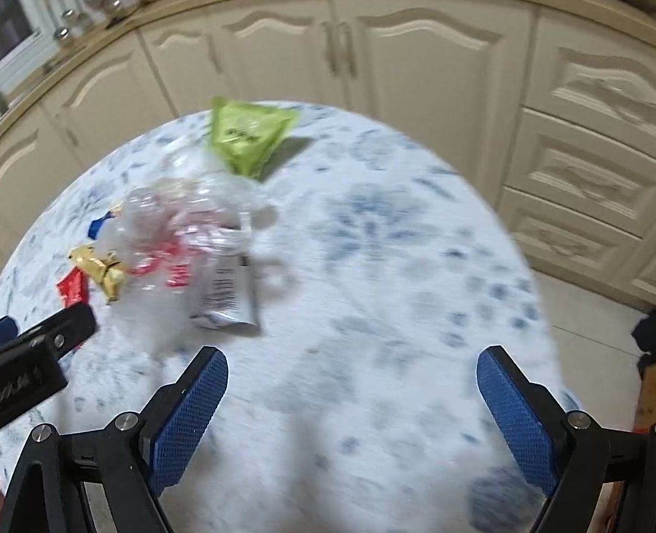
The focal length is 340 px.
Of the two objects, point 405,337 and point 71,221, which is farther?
point 71,221

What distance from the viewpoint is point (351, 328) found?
178 millimetres

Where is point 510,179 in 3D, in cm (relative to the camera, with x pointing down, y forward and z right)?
(-20.2, 69.3, 42.2)

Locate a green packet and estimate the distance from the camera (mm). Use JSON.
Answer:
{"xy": [247, 136], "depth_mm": 246}

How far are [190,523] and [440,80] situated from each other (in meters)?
0.753

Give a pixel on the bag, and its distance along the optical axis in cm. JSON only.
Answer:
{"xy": [181, 230], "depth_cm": 16.6}

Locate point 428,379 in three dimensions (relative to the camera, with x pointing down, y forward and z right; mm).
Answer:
(56, 155, 48)

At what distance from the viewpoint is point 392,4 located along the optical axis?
49.7cm

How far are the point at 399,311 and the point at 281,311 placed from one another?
0.215 ft

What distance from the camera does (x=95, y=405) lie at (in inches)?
6.96

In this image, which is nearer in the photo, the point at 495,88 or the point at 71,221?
the point at 71,221

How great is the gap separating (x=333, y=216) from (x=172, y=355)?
137 mm

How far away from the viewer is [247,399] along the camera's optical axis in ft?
0.546

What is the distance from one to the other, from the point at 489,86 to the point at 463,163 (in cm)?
22.5

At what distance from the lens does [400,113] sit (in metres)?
0.718

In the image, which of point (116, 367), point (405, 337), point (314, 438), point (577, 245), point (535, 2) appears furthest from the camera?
point (577, 245)

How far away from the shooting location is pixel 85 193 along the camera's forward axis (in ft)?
1.052

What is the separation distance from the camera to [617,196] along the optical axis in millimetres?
537

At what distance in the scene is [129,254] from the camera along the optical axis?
164mm
